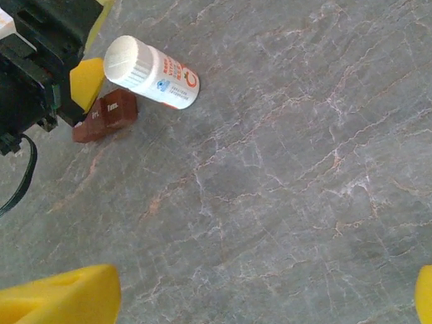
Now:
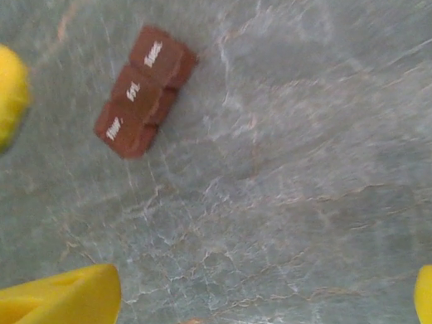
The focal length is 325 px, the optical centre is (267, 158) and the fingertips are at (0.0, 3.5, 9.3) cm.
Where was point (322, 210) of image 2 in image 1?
[269, 284]
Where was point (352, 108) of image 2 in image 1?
[280, 209]
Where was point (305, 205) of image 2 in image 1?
[258, 281]
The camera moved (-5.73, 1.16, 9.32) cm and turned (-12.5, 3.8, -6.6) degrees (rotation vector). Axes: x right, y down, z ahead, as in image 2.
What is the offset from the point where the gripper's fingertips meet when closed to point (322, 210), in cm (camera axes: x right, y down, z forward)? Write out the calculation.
Match in image 1: (269, 284)
Lens distortion: small
Corrected for the turn = (269, 284) rotated by (12.5, -3.8, 6.6) degrees = (238, 206)
Shift in x = 238 - 322 = -84 px
Pixels from centre = 238 - 267 = -29 px
Depth = (focal length × move right - pixels from centre × move ahead) / shift = (325 × (-5.73) - (-29) × 9.32) / (-84) = (-1862.25 - (-270.28)) / (-84) = -1591.97 / (-84) = 19.0 cm
Right of the camera = (x - centre x) × depth / focal length = (322 - 267) × 19.0 / 325 = 3.2 cm
Down from the camera = (y - centre y) × depth / focal length = (210 - 158) × 19.0 / 325 = 3.0 cm
From the fingertips = (right, down, depth) - fingertips = (3.2, 3.0, 19.0) - (0.0, 3.5, 9.3) = (3.2, -0.5, 9.7) cm
Between the fingers? no
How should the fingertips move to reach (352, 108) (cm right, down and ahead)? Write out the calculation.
Match in image 1: (280, 209)
Lens distortion: small
Corrected for the turn = (280, 209) rotated by (12.5, -3.8, 6.6) degrees = (257, 138)
Shift in x = 257 - 352 = -95 px
Pixels from centre = 257 - 267 = -10 px
Depth = (focal length × move right - pixels from centre × move ahead) / shift = (325 × (-5.73) - (-10) × 9.32) / (-95) = (-1862.25 - (-93.2)) / (-95) = -1769.05 / (-95) = 18.6 cm
Right of the camera = (x - centre x) × depth / focal length = (352 - 267) × 18.6 / 325 = 4.9 cm
Down from the camera = (y - centre y) × depth / focal length = (108 - 158) × 18.6 / 325 = -2.9 cm
From the fingertips = (right, down, depth) - fingertips = (4.9, -2.9, 18.6) - (0.0, 3.5, 9.3) = (4.9, -6.4, 9.3) cm
Between the fingers? no
